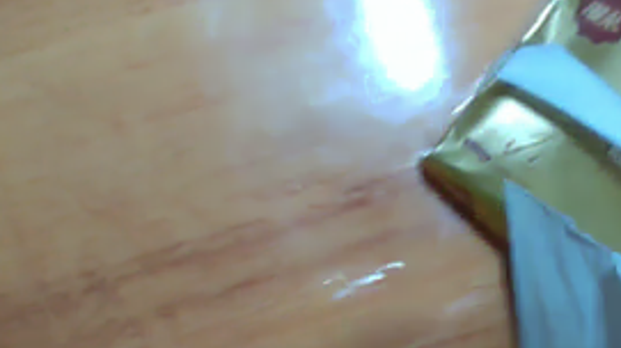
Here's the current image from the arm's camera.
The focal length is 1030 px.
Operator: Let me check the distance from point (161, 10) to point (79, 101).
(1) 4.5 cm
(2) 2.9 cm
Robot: (1) 4.5 cm
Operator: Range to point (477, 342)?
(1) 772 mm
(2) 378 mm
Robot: (2) 378 mm
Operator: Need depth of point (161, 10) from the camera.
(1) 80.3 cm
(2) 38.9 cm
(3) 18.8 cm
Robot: (2) 38.9 cm
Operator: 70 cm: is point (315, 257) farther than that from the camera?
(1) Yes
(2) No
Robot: (2) No
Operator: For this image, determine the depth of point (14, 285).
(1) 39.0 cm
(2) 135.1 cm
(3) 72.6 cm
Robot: (1) 39.0 cm
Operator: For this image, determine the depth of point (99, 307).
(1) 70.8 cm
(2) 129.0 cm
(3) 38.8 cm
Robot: (3) 38.8 cm
